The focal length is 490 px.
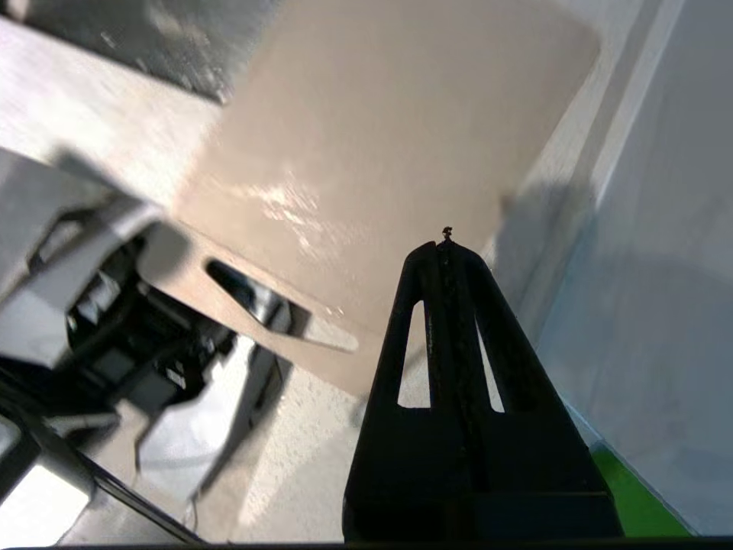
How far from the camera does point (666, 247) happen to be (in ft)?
1.02

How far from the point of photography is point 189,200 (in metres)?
0.42

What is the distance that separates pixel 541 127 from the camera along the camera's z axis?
0.38 meters

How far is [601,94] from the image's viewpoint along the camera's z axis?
37.7 centimetres

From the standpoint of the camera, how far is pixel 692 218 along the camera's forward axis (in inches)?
11.67

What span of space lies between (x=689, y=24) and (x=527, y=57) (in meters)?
0.12

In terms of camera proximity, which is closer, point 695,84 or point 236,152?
point 695,84

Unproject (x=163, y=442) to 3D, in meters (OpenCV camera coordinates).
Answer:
(-0.409, 0.340, 1.016)

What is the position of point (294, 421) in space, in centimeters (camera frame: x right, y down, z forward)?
(-6.4, 13.1, 44.5)

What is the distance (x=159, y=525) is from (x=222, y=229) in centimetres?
26.6

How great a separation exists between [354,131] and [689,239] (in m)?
0.25

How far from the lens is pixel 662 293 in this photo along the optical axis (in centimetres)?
30.2

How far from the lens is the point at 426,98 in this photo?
38.7 cm

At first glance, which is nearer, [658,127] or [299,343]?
[658,127]

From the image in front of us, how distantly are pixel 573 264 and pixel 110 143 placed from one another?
0.39m

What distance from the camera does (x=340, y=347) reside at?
42.2 cm

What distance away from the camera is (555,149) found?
386 millimetres

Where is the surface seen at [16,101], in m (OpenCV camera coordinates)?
(-0.282, -0.140, 0.412)

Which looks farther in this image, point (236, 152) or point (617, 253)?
point (236, 152)

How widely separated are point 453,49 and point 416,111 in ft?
0.18

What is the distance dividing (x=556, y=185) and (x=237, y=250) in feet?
0.88
